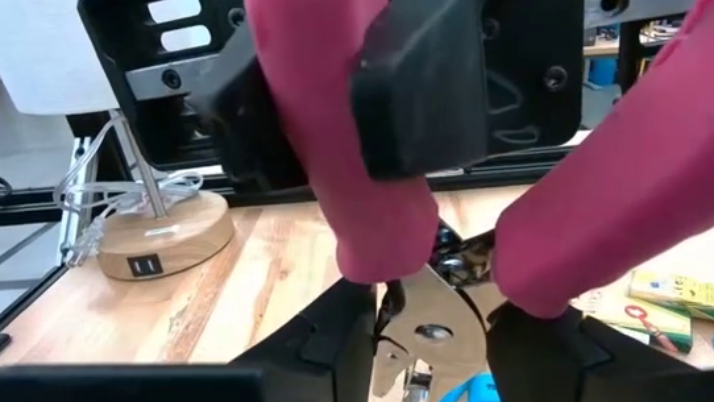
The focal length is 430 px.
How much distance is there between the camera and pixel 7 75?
1.161 ft

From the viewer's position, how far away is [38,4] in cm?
31.8

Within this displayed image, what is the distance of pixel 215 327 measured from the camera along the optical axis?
0.355 metres

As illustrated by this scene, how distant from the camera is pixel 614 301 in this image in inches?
12.47

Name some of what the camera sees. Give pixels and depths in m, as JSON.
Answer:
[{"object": "pink handles", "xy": [619, 175], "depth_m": 0.054}]

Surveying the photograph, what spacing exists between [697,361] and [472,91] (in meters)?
0.317

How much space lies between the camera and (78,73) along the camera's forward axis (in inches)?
13.37

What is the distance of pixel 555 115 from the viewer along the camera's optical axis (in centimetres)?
9.6

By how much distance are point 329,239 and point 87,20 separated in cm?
35.1

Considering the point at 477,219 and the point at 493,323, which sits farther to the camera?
the point at 477,219

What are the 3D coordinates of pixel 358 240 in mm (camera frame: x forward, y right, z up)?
(68, 0, -6)

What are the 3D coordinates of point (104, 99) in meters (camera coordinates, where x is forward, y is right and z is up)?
(0.352, -0.201, 0.081)

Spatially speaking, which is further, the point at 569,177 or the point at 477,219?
the point at 477,219

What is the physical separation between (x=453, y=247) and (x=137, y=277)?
1.344 ft

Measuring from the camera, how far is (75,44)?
1.083ft

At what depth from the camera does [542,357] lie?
2.67 inches

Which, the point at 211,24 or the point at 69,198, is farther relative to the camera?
the point at 69,198
